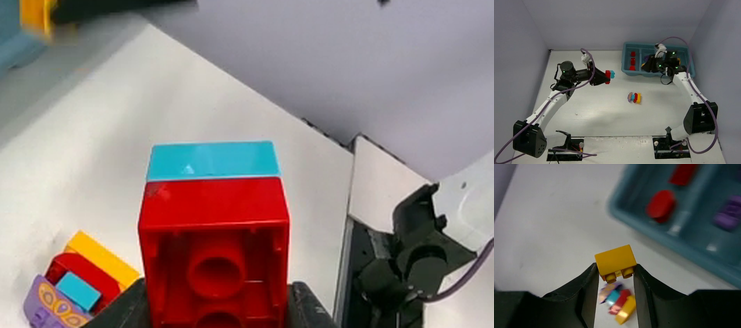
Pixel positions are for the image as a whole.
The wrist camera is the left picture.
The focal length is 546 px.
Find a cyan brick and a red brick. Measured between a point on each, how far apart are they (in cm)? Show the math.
Cyan brick: at (212, 161), depth ~ 13.0 cm
Red brick: at (216, 314), depth ~ 13.0 cm
Gap in the image plane ~ 3.6 cm
Depth gap = 13.0 - 13.0 = 0.0 cm
Total distance = sqrt(gap in the image plane**2 + depth gap**2) = sqrt(3.6**2 + 0.0**2) = 3.6 cm
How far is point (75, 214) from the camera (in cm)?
50.0
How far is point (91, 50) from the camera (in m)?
0.64
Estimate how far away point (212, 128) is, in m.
0.67
